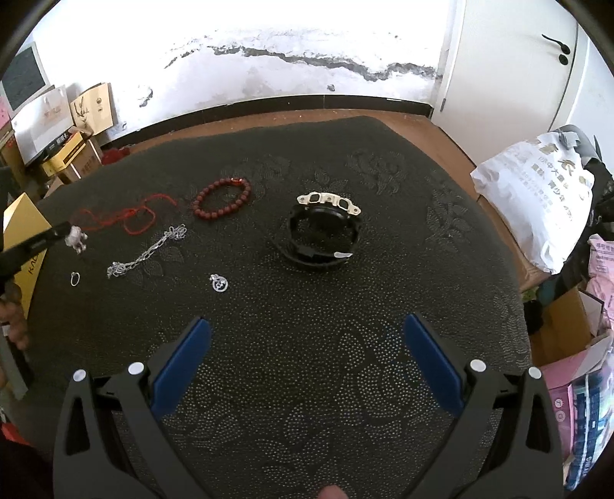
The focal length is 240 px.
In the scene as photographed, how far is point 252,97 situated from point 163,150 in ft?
3.90

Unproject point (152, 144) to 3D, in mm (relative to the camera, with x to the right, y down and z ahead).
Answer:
(-1042, -721, 1200)

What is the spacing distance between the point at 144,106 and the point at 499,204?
1.91 meters

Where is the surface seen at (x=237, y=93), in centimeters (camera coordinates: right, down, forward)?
(-43.7, -98.5, 116.8)

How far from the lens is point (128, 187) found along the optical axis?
278 millimetres

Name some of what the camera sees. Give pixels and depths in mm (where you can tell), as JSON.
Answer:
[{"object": "watch", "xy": [324, 234], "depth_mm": 214}, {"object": "white bag", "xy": [537, 192]}, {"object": "silver pendant", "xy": [220, 284], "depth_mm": 193}, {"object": "chain", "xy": [148, 251]}]

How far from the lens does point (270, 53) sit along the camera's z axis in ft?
3.25

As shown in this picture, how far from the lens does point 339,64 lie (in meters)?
1.09

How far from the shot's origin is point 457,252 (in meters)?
0.21

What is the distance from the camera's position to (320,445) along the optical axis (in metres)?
0.12

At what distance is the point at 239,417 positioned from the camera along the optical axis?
13.6 centimetres

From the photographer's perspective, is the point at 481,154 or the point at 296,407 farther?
the point at 481,154

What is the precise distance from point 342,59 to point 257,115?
0.65 m

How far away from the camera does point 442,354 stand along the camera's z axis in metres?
0.07

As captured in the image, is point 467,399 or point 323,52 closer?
point 467,399

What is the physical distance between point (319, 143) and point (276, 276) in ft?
0.72

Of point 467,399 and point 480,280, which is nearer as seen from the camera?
point 467,399

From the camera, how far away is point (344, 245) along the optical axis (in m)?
0.21
